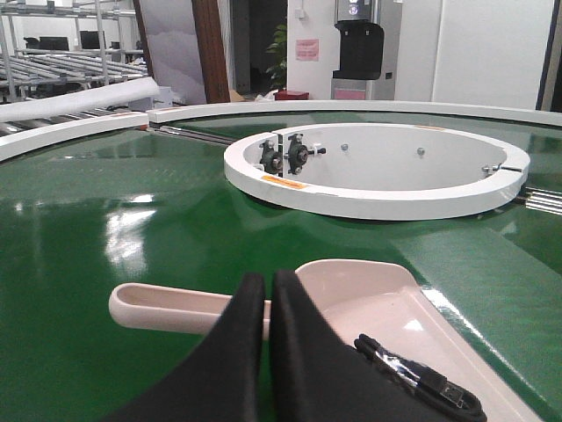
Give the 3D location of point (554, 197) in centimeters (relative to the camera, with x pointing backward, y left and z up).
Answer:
(-73.3, -48.0, -1.0)

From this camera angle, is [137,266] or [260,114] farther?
[260,114]

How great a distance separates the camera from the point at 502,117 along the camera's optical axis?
147.4cm

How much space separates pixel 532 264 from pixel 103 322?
47.5 cm

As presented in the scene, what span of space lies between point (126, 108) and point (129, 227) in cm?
131.1

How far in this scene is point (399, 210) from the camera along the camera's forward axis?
618mm

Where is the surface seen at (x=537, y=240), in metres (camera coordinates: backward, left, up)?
(-0.573, -0.353, -0.064)

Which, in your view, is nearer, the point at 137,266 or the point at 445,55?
the point at 137,266

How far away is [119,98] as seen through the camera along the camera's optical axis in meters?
1.702

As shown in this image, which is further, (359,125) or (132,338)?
(359,125)

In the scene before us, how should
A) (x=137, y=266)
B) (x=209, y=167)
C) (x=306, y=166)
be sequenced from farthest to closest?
1. (x=306, y=166)
2. (x=209, y=167)
3. (x=137, y=266)

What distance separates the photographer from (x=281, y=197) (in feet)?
2.192

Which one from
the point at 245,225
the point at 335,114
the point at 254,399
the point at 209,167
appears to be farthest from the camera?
the point at 335,114

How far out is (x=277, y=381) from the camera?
0.306 feet

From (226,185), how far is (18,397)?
0.500 m

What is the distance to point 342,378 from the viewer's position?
7.4 centimetres

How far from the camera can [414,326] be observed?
0.391 m

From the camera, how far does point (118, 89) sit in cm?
173.0

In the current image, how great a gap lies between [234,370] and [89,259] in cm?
49.0

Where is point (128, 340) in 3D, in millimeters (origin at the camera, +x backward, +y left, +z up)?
(-378, 121, -129)

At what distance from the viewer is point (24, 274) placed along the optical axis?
485 millimetres

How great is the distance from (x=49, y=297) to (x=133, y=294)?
0.202 meters

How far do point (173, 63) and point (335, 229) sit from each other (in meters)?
1.703
